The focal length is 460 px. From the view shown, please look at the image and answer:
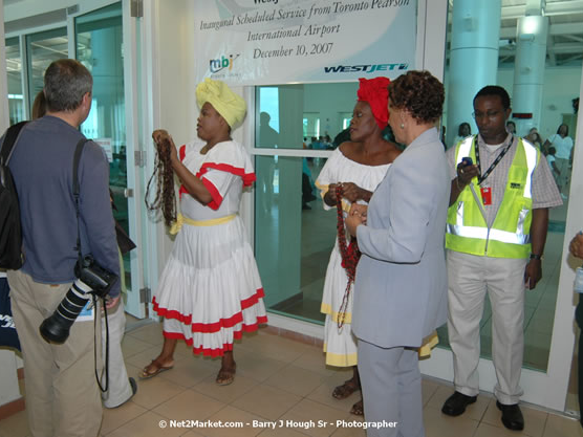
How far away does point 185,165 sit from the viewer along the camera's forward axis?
9.71 ft

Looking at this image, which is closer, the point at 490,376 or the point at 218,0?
the point at 490,376

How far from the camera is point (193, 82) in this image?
3.90 m

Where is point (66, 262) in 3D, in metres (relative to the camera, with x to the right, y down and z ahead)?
(-0.90, 0.18, 1.83)

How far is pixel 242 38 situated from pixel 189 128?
2.97ft

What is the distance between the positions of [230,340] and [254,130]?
1734 millimetres

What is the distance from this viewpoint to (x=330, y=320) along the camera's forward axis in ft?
9.04

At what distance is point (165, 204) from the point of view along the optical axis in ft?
9.70

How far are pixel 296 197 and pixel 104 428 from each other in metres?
2.12

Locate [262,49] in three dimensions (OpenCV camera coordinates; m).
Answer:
(-0.22, -1.27, 3.43)

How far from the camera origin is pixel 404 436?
2.05m

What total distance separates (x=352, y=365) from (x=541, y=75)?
201 cm

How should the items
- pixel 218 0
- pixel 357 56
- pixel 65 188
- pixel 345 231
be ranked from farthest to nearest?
pixel 218 0 > pixel 357 56 > pixel 345 231 > pixel 65 188

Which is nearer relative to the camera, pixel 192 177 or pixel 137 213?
pixel 192 177

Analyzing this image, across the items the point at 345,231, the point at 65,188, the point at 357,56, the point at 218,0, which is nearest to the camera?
the point at 65,188

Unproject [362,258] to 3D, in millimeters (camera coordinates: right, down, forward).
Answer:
(301, 170, 1946)

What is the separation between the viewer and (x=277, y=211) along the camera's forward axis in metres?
3.86

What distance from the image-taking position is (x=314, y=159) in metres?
3.49

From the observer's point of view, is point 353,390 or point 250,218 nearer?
point 353,390

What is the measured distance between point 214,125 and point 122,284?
110 centimetres

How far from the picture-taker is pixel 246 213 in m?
3.85

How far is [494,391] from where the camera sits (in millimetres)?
2748

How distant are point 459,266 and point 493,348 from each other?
0.52 meters
